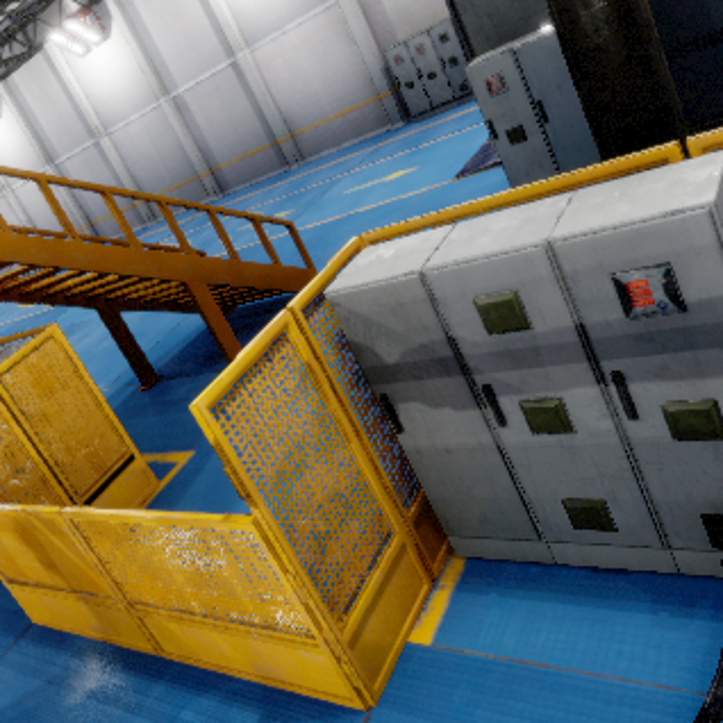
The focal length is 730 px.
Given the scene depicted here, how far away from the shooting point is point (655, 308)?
3.66m

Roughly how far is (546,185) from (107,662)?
4948 mm

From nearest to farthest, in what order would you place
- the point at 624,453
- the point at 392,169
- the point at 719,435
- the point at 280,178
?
the point at 719,435
the point at 624,453
the point at 392,169
the point at 280,178

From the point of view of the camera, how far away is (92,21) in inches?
964

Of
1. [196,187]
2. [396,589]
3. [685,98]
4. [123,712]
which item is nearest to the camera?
[396,589]

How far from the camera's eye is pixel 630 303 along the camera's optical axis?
3695 mm

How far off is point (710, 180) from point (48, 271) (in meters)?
7.47

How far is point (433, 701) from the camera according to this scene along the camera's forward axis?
176 inches

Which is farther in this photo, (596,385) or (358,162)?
(358,162)

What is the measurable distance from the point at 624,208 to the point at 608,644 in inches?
94.2

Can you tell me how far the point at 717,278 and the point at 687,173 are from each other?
1.81ft

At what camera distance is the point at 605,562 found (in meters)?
4.81

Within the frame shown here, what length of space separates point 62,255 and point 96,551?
4.14 m

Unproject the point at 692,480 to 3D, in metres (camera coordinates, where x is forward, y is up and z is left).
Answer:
(4.17, -0.60, -1.65)

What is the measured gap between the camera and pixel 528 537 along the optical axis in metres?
4.95

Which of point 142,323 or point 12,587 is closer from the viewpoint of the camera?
point 12,587

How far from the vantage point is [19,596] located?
667 centimetres

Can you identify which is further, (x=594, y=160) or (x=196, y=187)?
(x=196, y=187)

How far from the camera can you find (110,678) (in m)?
5.70

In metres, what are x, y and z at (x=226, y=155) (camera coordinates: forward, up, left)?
(25.52, 7.50, 5.01)

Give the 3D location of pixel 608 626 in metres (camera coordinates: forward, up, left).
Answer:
(4.49, -1.47, -1.33)

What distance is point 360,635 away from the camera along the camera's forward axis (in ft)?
15.0

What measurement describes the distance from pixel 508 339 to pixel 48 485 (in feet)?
17.0
